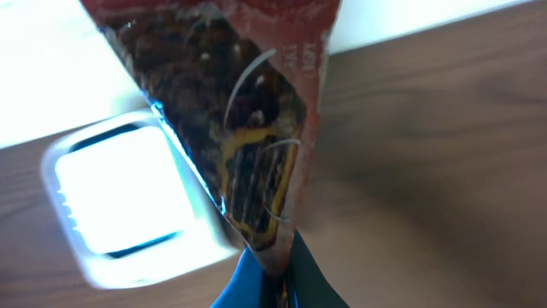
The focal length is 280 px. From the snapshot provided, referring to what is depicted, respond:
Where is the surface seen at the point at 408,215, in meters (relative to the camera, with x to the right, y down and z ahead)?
(0.118, 0.053, 0.237)

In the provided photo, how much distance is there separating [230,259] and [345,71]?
0.690 feet

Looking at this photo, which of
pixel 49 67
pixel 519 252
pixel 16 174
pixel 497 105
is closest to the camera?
pixel 519 252

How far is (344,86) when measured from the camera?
0.275 m

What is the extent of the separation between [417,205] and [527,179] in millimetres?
97

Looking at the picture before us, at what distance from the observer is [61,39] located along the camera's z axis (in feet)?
1.064

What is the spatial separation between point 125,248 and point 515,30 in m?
0.399

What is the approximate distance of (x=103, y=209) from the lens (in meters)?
0.179

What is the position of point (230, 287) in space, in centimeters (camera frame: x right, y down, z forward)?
(-0.9, 2.9, 6.0)

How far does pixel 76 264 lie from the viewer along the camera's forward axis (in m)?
0.251

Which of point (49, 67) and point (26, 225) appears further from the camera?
point (49, 67)

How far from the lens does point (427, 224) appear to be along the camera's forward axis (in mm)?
233

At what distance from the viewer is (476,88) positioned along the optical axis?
10.32 inches

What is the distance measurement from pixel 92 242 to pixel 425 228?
0.253 metres

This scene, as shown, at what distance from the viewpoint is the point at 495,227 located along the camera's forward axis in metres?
0.228

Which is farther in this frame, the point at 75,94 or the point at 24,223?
the point at 75,94

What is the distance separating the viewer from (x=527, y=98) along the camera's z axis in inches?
10.03

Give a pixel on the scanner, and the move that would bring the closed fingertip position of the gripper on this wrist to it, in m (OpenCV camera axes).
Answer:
(128, 205), offset (-0.092, -0.001, 0.084)
